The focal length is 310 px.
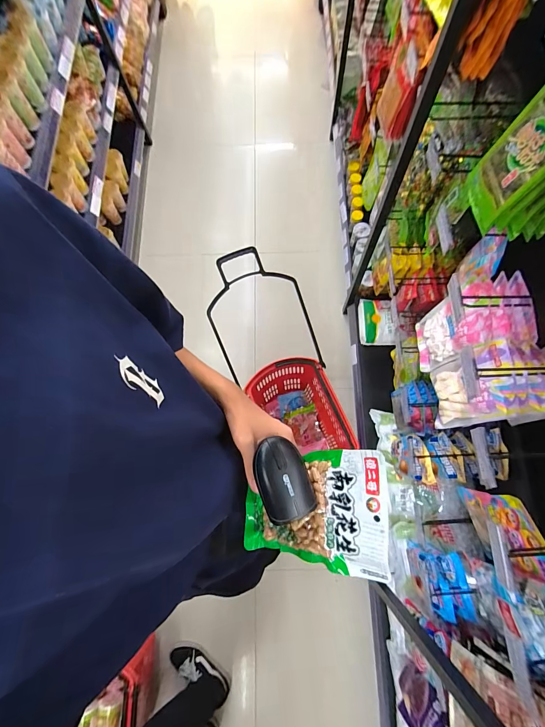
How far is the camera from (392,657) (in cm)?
99.1

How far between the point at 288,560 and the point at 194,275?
5.014 ft

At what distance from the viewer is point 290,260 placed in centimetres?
175.6

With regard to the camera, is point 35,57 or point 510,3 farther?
point 35,57

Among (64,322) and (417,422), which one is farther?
(417,422)

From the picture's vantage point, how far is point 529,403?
63.3cm

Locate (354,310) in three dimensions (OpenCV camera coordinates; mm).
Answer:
(403, -249, 1522)

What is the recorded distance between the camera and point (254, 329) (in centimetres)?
174.5

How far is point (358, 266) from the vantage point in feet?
4.660

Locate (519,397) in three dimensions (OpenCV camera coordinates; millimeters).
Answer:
(508, 73, 615)

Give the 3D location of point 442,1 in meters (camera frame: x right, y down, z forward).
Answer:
(0.416, -0.872, 0.803)

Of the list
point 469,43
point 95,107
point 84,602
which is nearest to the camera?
point 84,602

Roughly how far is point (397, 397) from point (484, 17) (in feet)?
3.116

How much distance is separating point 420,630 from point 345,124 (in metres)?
2.109

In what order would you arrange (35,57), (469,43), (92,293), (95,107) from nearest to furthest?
1. (92,293)
2. (469,43)
3. (35,57)
4. (95,107)

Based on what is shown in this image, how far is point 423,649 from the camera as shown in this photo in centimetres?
65.9

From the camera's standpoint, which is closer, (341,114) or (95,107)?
(95,107)

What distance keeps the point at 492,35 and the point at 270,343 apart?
129.5 cm

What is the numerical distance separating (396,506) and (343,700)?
81.8 centimetres

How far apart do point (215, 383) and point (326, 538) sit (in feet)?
0.813

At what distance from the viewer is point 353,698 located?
110.9 centimetres

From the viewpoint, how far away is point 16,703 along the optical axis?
17.1 cm

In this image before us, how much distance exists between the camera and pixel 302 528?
38.3 cm
